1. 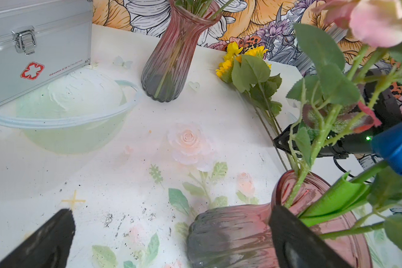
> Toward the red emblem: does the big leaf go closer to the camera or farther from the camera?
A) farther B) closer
A
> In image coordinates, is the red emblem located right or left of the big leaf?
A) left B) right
A
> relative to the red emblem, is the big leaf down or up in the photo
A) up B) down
B
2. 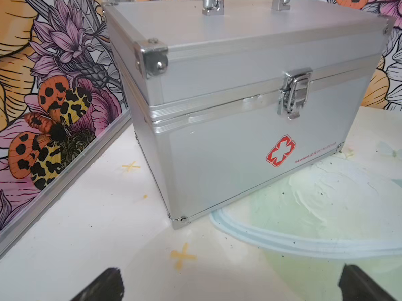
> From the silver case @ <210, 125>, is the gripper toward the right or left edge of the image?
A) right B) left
A
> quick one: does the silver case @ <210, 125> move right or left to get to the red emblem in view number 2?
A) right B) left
A
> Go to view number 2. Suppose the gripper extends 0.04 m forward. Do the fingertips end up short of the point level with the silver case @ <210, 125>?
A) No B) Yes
B
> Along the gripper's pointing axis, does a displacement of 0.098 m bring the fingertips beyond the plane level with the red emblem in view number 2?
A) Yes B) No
B
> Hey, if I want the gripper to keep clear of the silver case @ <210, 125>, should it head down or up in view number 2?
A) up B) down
B
